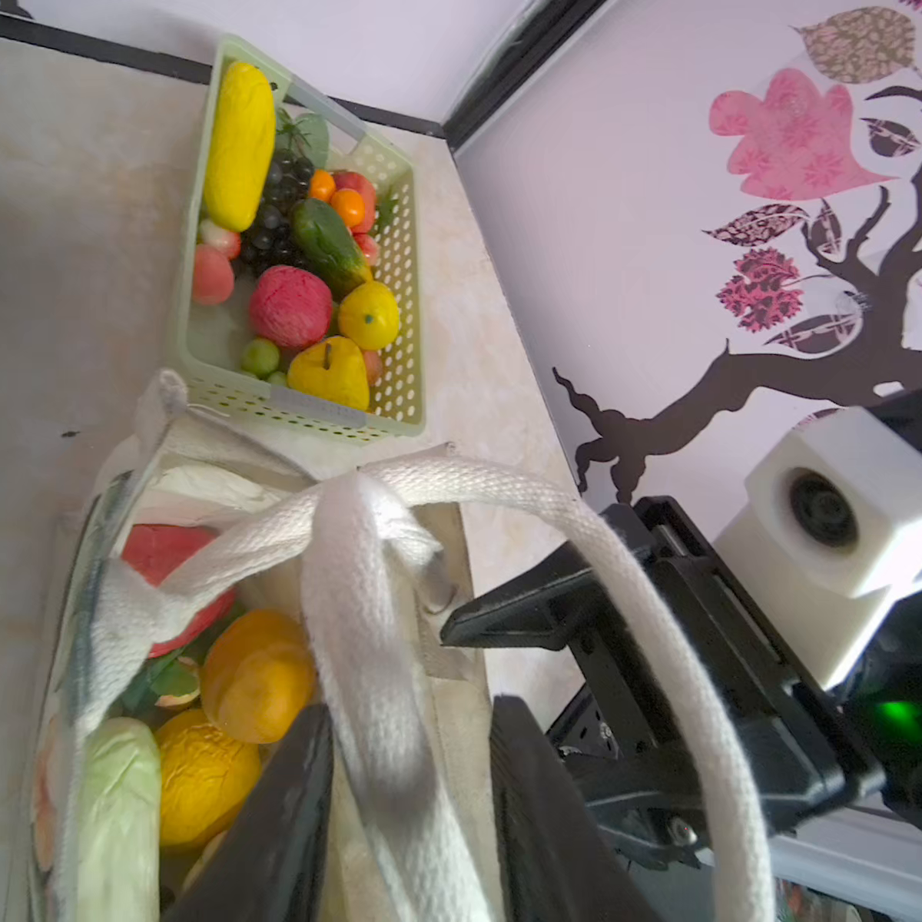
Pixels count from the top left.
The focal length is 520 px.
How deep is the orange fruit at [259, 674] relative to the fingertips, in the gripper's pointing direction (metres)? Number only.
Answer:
0.136
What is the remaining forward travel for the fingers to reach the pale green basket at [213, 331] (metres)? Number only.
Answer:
0.362
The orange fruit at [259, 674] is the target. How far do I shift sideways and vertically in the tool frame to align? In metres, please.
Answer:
0.079 to the left / 0.145 down
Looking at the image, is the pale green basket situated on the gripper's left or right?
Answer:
left
